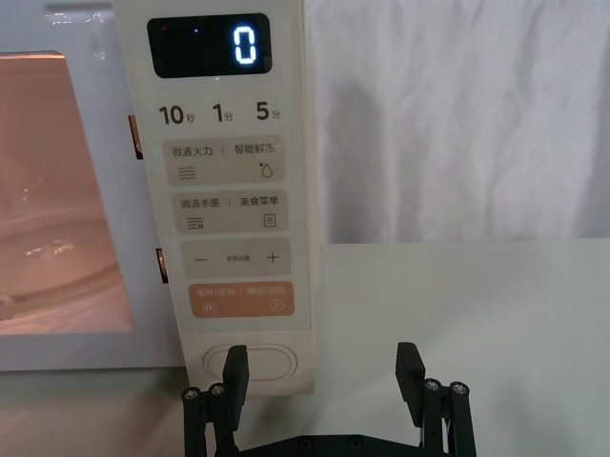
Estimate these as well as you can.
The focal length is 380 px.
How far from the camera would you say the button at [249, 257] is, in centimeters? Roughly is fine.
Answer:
20 cm
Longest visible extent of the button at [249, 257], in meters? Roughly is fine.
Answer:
0.06 m
